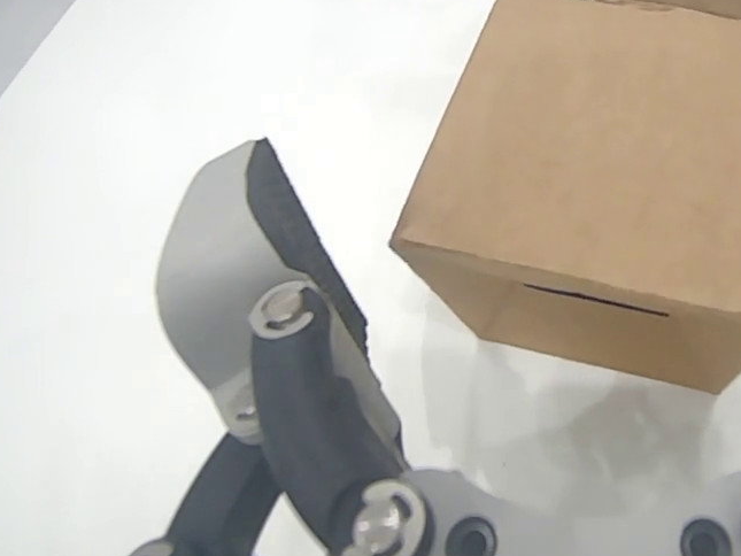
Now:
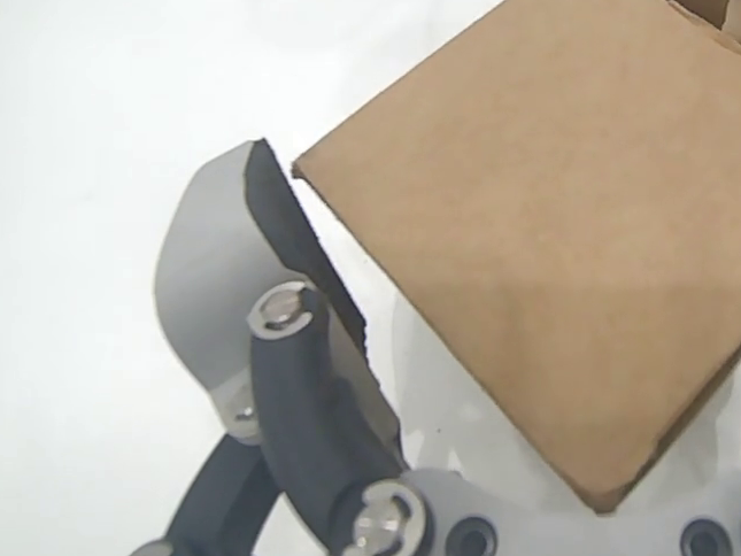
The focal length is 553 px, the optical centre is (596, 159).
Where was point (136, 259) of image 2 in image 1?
hidden
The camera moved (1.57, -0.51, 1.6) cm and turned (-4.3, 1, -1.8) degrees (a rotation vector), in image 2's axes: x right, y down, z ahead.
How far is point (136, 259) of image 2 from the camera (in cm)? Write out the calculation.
In image 1: hidden, so can't triangulate
Estimated depth ≈ 17.7 cm
